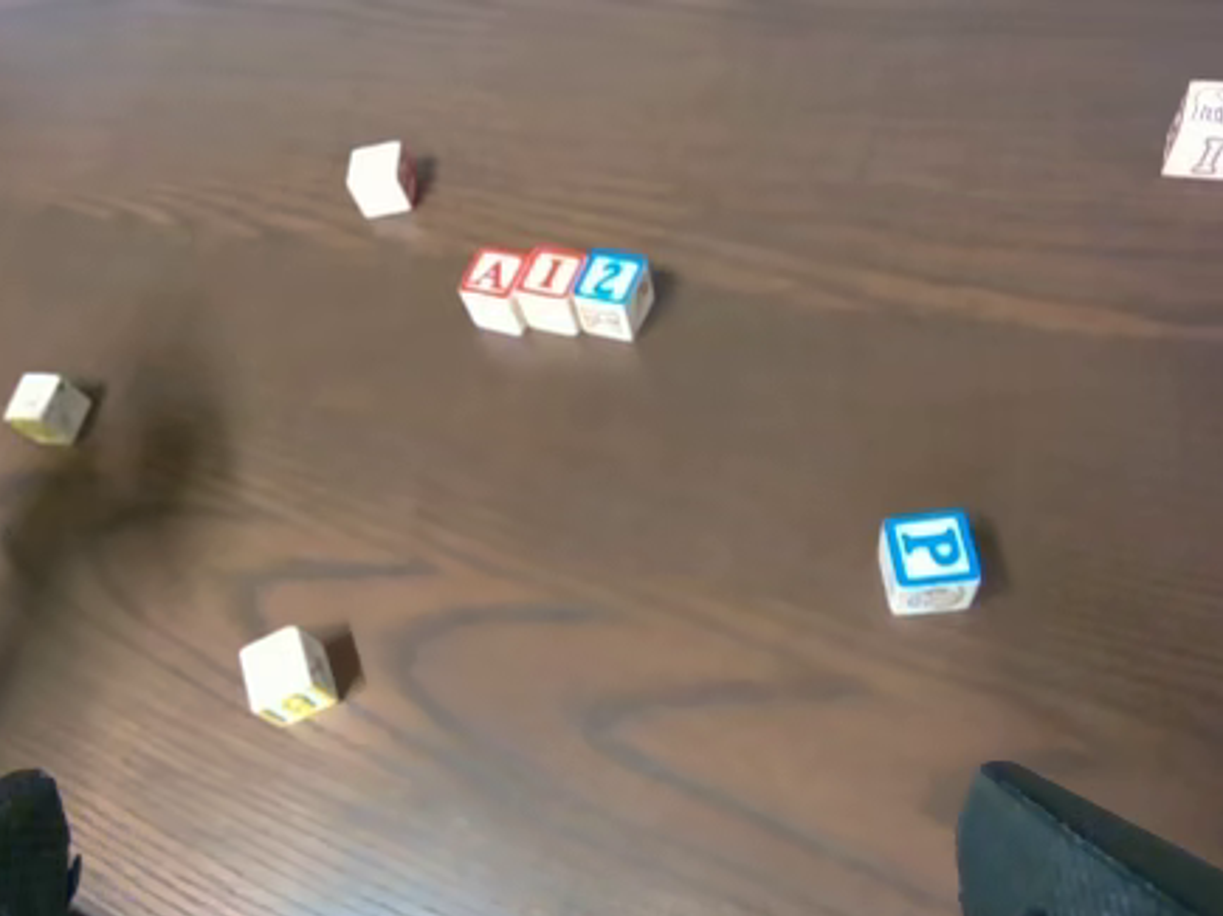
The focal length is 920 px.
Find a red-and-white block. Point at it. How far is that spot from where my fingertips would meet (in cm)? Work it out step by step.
Where the fingertips would meet: pixel (496, 839), depth ~ 9.5 cm
Red-and-white block: pixel (491, 277), depth ~ 46.9 cm
Forward = object depth - fingertip depth = 46.9 - 9.5 = 37.4 cm
Right of the fingertips ~ -0.3 cm
Down from the fingertips ~ -15.0 cm
Straight-line distance = sqrt(forward**2 + right**2 + down**2) = sqrt(37.4**2 + (-0.3)**2 + (-15.0)**2) = 40.3 cm
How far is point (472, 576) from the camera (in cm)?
43.0
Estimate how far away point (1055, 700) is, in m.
0.336
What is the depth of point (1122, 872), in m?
0.071
